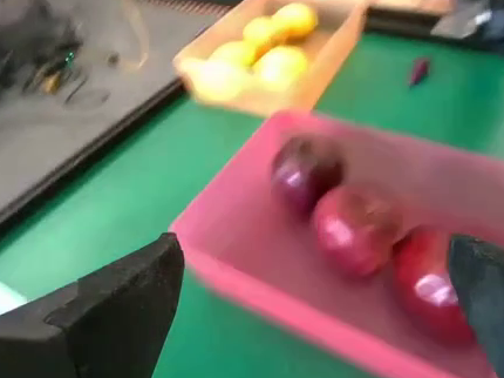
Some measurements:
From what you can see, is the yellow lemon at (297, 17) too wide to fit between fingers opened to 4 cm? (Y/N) Y.
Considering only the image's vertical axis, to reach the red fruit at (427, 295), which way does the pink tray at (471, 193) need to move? Down.
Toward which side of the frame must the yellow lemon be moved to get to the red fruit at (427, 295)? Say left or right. Right.
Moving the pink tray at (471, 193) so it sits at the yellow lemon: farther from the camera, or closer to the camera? Farther.
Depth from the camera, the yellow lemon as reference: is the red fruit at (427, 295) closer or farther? Closer.
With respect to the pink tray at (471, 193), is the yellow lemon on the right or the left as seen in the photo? Left.
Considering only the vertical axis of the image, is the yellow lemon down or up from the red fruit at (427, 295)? Up.
